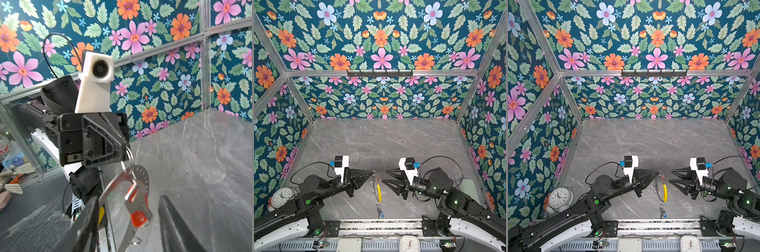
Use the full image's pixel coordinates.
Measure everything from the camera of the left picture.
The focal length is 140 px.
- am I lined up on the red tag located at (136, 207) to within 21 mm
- no
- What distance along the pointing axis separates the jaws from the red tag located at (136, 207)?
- about 2.0 cm
